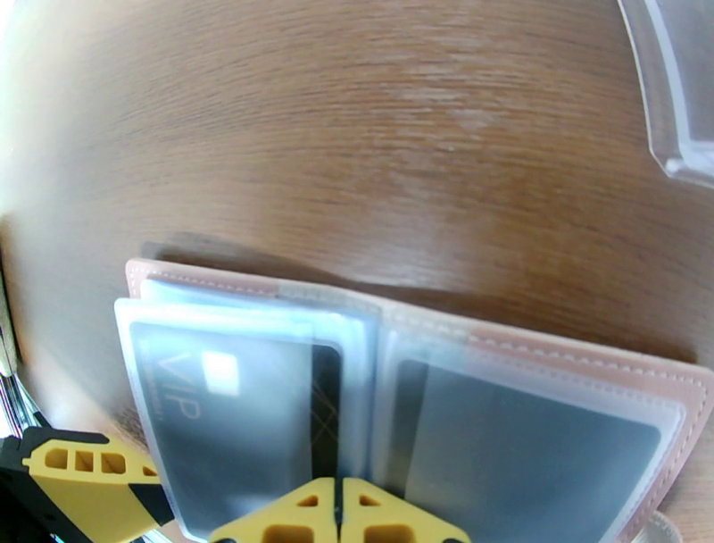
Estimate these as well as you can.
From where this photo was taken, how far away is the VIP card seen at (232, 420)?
7.9 centimeters, roughly.
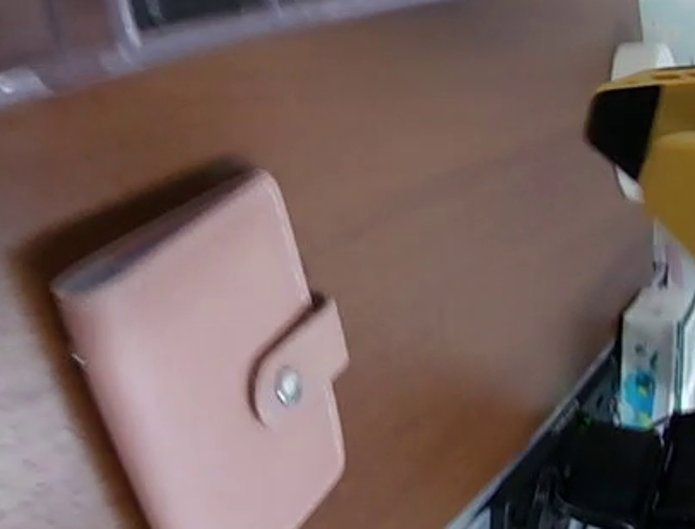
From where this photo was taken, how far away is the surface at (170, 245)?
16.3 centimeters, roughly.
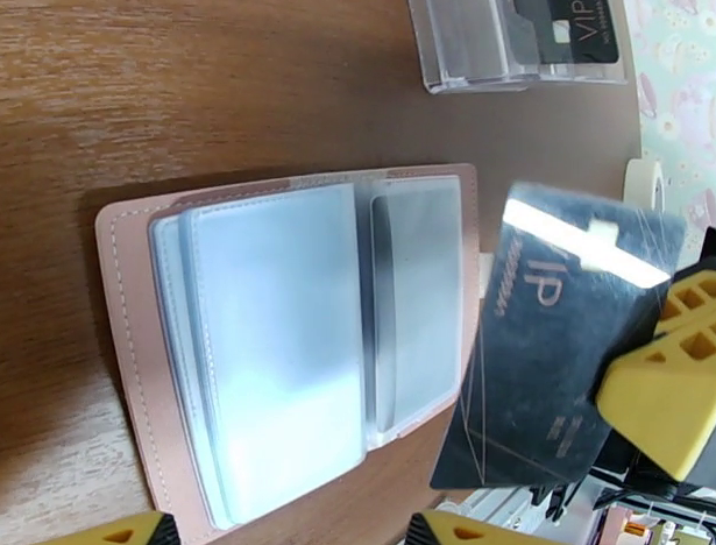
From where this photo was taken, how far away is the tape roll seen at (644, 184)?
43.9 centimeters, roughly.
